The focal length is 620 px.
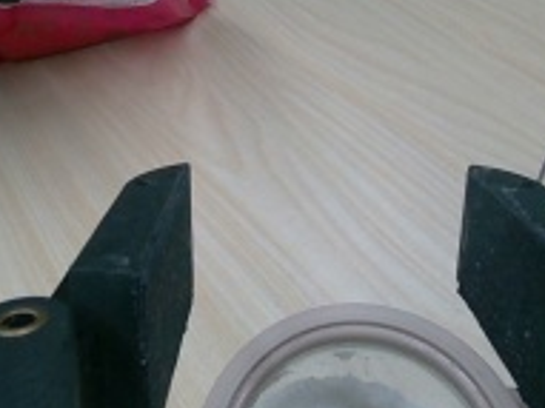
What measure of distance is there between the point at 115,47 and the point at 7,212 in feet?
0.460

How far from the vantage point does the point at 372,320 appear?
16.5cm

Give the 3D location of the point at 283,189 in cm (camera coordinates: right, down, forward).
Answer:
(0.6, -0.8, 31.7)

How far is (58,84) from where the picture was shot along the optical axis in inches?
15.06

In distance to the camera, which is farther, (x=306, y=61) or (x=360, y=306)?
(x=306, y=61)

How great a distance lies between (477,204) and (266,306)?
0.188 m

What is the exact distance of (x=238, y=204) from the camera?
0.313 metres

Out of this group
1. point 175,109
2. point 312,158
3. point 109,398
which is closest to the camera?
point 109,398

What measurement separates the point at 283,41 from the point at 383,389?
0.275 metres

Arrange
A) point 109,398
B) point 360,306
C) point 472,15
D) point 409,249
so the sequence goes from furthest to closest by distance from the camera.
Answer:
point 472,15, point 409,249, point 360,306, point 109,398

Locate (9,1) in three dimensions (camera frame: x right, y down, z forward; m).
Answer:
(-0.137, -0.106, 0.317)

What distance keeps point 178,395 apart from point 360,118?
17.8 centimetres

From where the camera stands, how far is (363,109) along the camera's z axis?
35.0cm

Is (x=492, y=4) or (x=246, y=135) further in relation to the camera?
(x=492, y=4)

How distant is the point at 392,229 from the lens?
0.974ft

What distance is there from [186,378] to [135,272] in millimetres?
197

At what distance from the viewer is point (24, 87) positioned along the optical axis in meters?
0.382

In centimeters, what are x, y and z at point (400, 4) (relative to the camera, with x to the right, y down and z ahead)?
(8.7, -13.5, 41.1)

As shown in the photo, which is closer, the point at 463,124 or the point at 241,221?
the point at 241,221

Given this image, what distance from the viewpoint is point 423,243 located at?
0.953ft

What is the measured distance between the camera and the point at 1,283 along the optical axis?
29.3 cm

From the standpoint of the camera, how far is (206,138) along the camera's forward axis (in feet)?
1.129

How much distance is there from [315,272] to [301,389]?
0.120 meters
